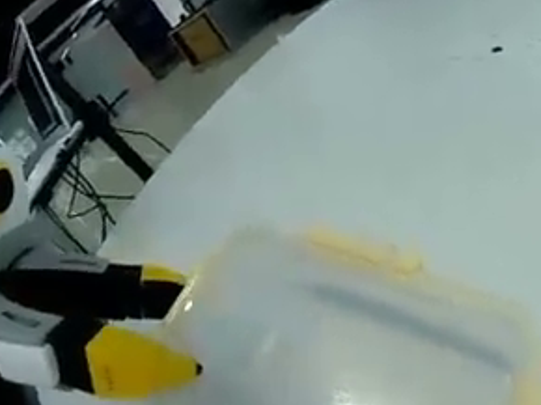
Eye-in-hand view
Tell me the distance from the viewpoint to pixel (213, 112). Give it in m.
0.679

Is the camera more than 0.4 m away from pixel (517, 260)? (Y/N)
N.

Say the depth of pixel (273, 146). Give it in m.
0.442

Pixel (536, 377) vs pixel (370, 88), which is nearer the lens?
pixel (536, 377)

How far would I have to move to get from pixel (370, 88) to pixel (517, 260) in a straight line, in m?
0.279

